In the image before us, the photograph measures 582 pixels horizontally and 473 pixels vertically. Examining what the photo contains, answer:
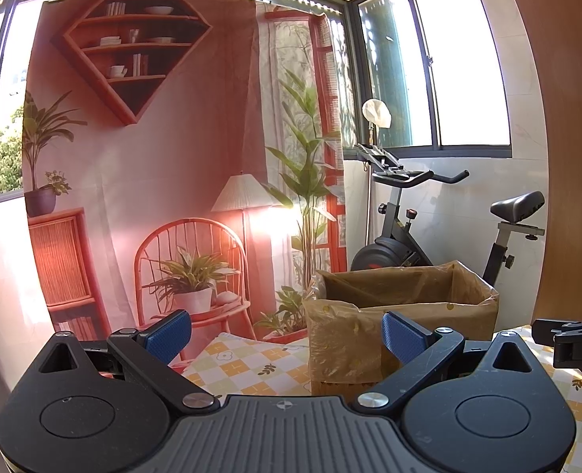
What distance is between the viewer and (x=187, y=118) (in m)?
0.882

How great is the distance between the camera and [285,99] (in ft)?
3.529

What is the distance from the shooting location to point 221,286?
103.2cm

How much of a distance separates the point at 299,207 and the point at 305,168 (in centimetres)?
15.9

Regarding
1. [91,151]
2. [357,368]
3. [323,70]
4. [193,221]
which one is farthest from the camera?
[323,70]

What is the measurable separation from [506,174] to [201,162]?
4.257 feet

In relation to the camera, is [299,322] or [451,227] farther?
[451,227]

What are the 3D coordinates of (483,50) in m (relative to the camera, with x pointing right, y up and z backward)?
(1.022, 0.988, -1.094)

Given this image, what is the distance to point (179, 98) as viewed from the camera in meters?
0.854

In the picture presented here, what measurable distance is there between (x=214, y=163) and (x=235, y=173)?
8.5 cm

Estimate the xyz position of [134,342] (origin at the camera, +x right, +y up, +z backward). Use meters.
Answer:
(-0.052, -0.035, -0.084)

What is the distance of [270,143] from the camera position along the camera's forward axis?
1.066 m

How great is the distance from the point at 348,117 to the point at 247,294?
138.9 centimetres

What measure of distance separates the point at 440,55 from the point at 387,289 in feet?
5.112

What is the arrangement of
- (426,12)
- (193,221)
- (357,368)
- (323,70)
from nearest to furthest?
(357,368), (193,221), (323,70), (426,12)

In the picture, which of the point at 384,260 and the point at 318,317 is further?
the point at 384,260

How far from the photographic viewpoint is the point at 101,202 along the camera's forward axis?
0.771 m

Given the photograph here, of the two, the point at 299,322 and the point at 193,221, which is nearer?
the point at 193,221

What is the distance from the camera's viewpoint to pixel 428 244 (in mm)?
1557

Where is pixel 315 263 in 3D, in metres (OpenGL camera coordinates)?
(0.103, -0.112, -1.258)

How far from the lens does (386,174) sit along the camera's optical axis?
48.87 inches

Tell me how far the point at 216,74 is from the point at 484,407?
109.3 cm

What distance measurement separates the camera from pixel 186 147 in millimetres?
896
